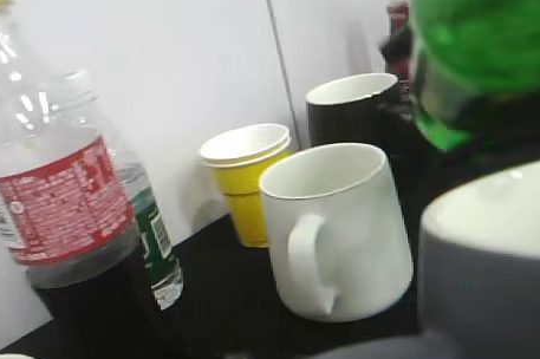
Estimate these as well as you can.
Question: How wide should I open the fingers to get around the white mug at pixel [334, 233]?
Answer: About 86 mm.

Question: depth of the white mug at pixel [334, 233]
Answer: About 335 mm.

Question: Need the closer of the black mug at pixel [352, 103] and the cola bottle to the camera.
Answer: The cola bottle.

